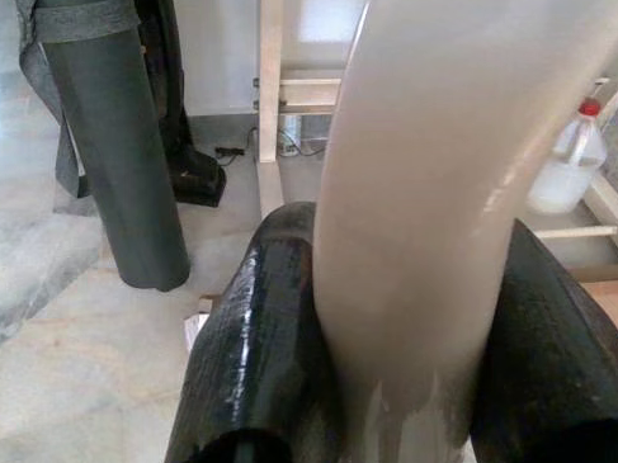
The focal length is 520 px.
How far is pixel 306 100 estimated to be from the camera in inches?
41.66

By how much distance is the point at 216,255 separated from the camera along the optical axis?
3.386 feet

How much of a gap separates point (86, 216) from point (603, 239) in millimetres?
1103

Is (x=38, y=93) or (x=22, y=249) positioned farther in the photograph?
(x=22, y=249)

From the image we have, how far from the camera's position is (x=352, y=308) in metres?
0.059

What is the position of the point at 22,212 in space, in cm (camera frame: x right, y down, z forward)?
(-59.7, -4.0, 108.6)

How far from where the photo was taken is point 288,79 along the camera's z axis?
1.003 metres

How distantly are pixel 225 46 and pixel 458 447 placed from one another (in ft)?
3.693

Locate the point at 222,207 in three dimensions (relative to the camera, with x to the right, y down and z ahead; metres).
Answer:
(-0.188, -0.053, 1.134)

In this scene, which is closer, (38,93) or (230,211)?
(38,93)

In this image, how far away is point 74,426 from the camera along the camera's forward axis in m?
0.787

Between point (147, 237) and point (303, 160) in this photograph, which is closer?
point (147, 237)

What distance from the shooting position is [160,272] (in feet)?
3.061

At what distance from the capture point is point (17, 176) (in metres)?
1.163

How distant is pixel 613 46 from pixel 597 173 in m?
1.170

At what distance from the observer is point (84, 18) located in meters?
0.603

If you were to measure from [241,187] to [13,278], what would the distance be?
48.8cm

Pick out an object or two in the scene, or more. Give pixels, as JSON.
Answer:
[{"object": "dustpan handle", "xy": [475, 137]}]
